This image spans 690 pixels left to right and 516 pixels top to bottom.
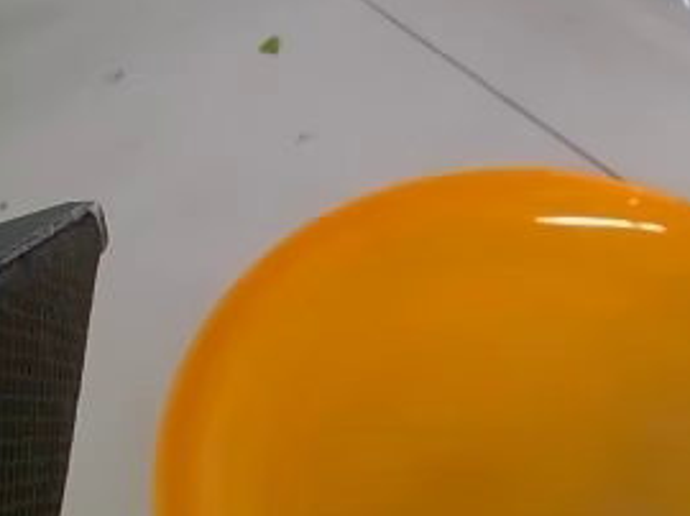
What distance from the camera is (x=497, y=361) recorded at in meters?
0.295

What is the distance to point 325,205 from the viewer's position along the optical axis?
341 millimetres

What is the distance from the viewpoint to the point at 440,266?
0.313 meters

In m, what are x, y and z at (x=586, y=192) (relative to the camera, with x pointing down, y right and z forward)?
(-0.021, 0.075, 0.314)

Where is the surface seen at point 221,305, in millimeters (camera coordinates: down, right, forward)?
(13, -36, 289)

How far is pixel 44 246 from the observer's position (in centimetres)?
8.4

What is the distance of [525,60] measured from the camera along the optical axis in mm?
391

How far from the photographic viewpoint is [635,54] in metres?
0.393

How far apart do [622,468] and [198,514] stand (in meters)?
0.112

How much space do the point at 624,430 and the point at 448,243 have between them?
0.251ft

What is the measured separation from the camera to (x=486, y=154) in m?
0.358

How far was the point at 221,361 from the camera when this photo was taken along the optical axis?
0.924 ft

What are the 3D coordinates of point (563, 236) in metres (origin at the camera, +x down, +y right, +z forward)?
(-0.007, 0.068, 0.317)

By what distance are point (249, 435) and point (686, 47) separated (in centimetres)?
24.1

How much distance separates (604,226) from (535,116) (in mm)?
72

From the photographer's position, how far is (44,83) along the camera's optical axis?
37.7cm
